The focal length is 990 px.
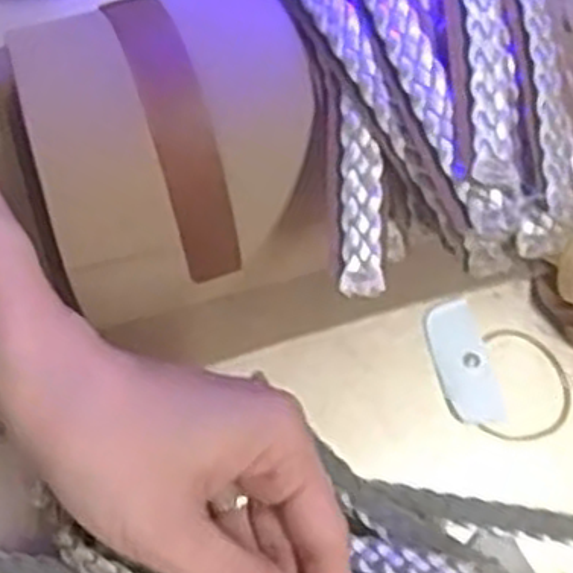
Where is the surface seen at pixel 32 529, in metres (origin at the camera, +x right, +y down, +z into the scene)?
(-0.100, 0.094, 0.395)

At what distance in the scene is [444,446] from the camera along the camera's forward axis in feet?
1.401

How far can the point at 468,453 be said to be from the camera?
1.402ft

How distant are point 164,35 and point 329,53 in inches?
2.26

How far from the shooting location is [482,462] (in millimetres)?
427

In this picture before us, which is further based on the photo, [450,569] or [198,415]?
[450,569]

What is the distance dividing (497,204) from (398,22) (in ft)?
0.213

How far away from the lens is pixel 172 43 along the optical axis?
33.3 centimetres

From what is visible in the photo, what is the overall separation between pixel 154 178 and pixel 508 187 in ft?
0.372

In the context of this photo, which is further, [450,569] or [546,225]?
[450,569]

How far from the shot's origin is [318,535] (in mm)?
330

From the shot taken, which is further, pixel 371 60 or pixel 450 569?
pixel 450 569

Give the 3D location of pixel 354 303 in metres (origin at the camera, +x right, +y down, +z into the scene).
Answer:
(0.028, 0.006, 0.426)

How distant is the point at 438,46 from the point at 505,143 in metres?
0.037

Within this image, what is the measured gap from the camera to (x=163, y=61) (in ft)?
1.097

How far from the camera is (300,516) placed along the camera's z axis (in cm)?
32.8

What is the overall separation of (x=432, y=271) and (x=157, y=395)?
0.163 m

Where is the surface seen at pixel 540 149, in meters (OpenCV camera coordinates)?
(0.078, -0.043, 0.314)

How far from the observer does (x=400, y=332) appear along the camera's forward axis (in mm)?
432

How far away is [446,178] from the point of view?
0.313 m

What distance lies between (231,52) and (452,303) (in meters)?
0.153
